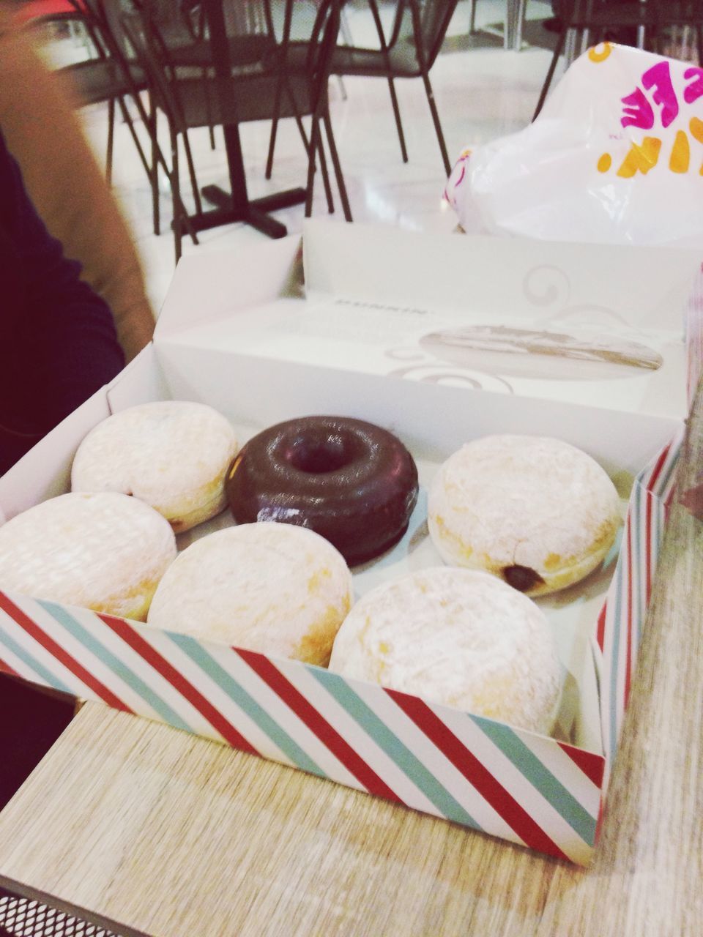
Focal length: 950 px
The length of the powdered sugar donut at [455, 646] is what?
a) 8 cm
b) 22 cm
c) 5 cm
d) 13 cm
a) 8 cm
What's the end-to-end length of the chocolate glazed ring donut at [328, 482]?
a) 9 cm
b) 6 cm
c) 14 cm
a) 9 cm
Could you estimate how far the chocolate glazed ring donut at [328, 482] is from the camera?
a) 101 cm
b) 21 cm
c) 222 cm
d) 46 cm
d) 46 cm
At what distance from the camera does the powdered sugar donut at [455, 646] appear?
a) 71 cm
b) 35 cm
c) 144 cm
b) 35 cm
